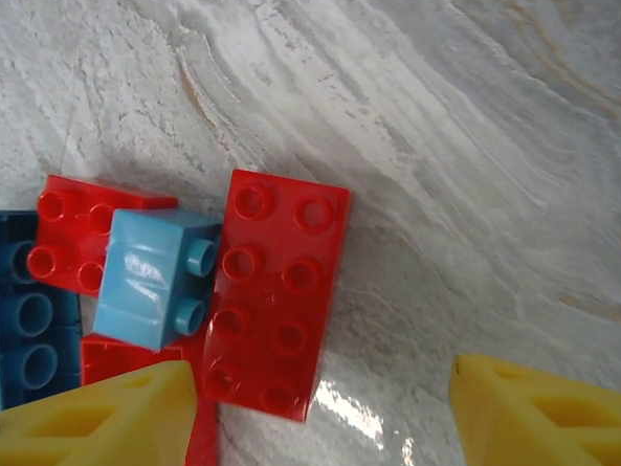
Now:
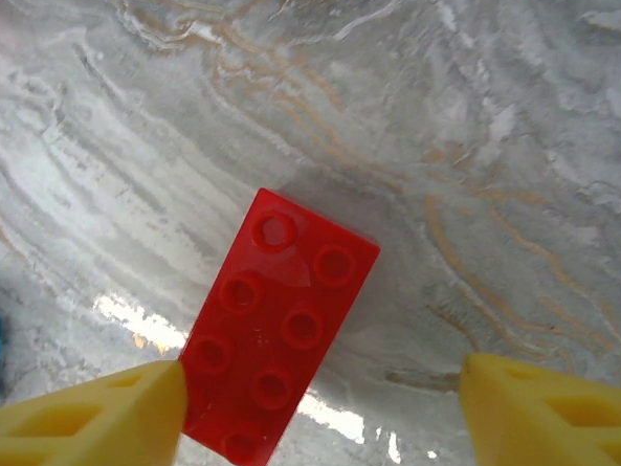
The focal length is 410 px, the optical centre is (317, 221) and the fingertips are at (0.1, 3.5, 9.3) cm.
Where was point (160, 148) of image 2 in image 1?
[375, 39]
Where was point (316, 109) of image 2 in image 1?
[544, 23]
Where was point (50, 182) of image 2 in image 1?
[255, 57]
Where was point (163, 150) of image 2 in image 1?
[377, 42]
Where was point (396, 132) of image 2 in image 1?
out of view
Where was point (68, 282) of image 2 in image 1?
[254, 157]
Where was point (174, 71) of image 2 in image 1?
out of view
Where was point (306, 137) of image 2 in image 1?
[527, 50]
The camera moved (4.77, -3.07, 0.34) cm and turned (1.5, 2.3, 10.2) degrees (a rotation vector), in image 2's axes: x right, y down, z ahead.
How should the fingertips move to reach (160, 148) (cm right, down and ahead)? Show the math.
Match in image 1: (375, 39)
Lens distortion: small
Without the rotation = (375, 39) rotated by (-1.5, -2.3, -10.2) degrees = (326, 46)
Disparity in x = 326 - 160 = 166 px
Pixels from centre = 326 - 317 = 9 px
Depth = (focal length * move right - pixels from centre * move ahead) / disparity = (410 * 4.77 - 9 * 0.34) / 166 = (1955.7 - 3.06) / 166 = 1952.64 / 166 = 11.8 cm
Right of the camera = (x - centre x) * depth / focal length = (160 - 317) * 11.8 / 410 = -4.5 cm
Down from the camera = (y - centre y) * depth / focal length = (148 - 221) * 11.8 / 410 = -2.1 cm
From the fingertips = (right, down, depth) - fingertips = (-4.5, -2.1, 11.8) - (0.1, 3.5, 9.3) = (-4.6, -5.6, 2.5) cm
If I closed now, would that point be between the fingertips? no
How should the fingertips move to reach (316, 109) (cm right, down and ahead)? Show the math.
Match in image 1: (544, 23)
Lens distortion: small
Without the rotation = (544, 23) rotated by (-1.5, -2.3, -10.2) degrees = (484, 5)
Disparity in x = 484 - 316 = 168 px
Pixels from centre = 484 - 317 = 167 px
Depth = (focal length * move right - pixels from centre * move ahead) / disparity = (410 * 4.77 - 167 * 0.34) / 168 = (1955.7 - 56.78) / 168 = 1898.92 / 168 = 11.3 cm
Right of the camera = (x - centre x) * depth / focal length = (316 - 317) * 11.3 / 410 = 0.0 cm
Down from the camera = (y - centre y) * depth / focal length = (109 - 221) * 11.3 / 410 = -3.1 cm
From the fingertips = (right, down, depth) - fingertips = (0.0, -3.1, 11.3) - (0.1, 3.5, 9.3) = (-0.1, -6.6, 2.0) cm
If I closed now, would that point be between the fingertips? no
